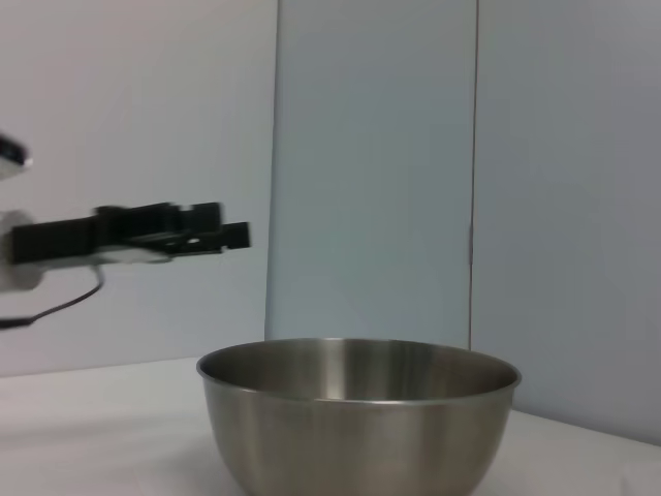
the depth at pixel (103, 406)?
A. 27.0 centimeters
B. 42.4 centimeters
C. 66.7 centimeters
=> C.
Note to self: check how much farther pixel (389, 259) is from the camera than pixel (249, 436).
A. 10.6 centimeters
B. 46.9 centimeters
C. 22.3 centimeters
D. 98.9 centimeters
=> B.
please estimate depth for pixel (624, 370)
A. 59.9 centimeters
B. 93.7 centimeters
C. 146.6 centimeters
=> A.
